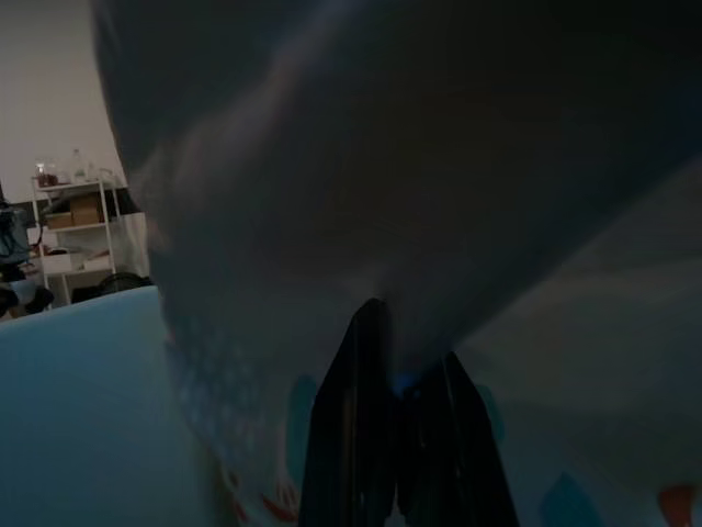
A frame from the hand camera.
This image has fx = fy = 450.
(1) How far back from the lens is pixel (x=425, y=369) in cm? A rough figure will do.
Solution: 8 cm.
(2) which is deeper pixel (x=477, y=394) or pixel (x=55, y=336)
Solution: Pixel (x=55, y=336).
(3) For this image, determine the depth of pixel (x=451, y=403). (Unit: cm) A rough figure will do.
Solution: 7 cm.
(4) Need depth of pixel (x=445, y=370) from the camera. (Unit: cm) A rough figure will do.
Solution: 8 cm.
